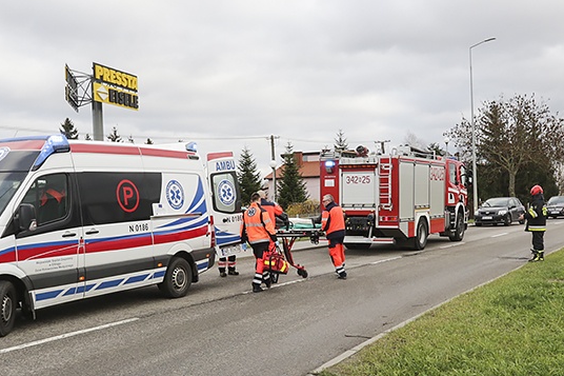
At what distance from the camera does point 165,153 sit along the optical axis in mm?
11155

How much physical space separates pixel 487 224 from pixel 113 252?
95.9 ft

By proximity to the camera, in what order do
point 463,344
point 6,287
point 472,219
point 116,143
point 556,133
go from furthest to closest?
point 556,133, point 472,219, point 116,143, point 6,287, point 463,344

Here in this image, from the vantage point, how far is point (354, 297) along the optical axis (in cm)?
1077

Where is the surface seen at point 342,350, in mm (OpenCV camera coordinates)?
(701, 1878, 7058)

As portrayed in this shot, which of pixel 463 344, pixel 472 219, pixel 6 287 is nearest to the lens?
pixel 463 344

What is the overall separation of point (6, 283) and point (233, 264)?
22.8ft

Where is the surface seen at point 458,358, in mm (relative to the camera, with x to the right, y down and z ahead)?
(1711, 1656, 5911)

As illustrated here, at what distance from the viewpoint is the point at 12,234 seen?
26.6ft

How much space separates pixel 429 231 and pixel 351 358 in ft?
48.4

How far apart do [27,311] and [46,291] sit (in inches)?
14.3

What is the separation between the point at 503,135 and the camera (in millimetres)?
50160

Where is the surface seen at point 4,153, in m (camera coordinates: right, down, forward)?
(-3.96, -0.49, 8.90)

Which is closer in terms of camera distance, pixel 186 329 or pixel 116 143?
pixel 186 329

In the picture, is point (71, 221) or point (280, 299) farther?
point (280, 299)

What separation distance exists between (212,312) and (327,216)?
4.98m

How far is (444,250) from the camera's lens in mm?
19503

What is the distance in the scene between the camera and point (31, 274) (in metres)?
8.34

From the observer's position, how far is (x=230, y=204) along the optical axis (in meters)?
16.2

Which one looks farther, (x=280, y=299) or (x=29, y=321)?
(x=280, y=299)

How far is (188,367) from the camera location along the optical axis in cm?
644

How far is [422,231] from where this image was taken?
19748 mm

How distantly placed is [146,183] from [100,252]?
1556 millimetres
